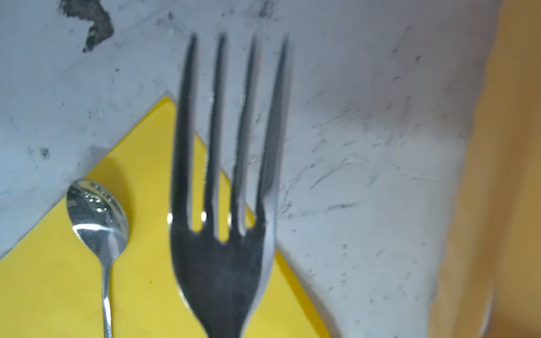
If I'm looking through this camera, how far away is pixel 73,245? Answer in cm.
=> 19.5 cm.
What is the distance between the camera and pixel 332,149? Answer in cm.
=> 16.8 cm.
So how far away from us is pixel 145,236 in this picture? Answer in cm.
=> 18.7 cm.
Depth of pixel 81,110 from the viewer? Answer in cm.
=> 18.4 cm.
